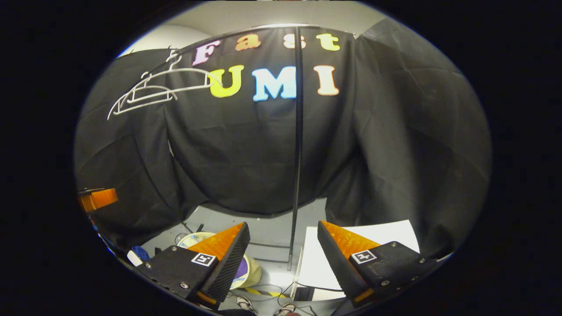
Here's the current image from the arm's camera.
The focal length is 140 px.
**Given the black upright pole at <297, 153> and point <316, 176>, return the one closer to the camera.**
the black upright pole at <297, 153>

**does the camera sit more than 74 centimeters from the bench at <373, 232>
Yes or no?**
no

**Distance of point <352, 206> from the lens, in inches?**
38.5 inches

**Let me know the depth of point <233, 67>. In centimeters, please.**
83.1 centimeters

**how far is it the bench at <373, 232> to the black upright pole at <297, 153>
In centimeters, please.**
49.9 centimeters

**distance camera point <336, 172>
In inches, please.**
46.8 inches

